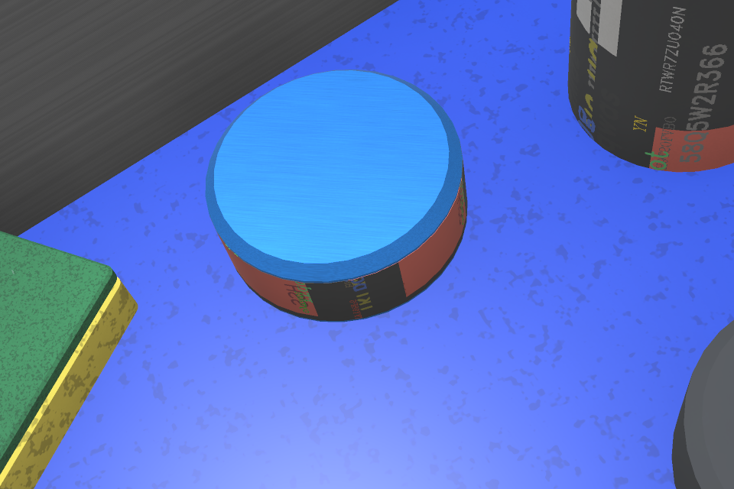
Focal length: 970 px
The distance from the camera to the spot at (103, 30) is 12.6 inches.
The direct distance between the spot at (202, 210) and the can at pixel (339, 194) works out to 2.8 inches.
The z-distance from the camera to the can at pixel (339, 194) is 12.0 inches.
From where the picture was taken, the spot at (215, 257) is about 13.4 inches away.
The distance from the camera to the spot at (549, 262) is 12.6 inches.
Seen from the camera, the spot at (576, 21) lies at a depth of 12.1 inches.
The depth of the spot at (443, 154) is 12.1 inches.
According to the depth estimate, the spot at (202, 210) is 13.9 inches from the camera.
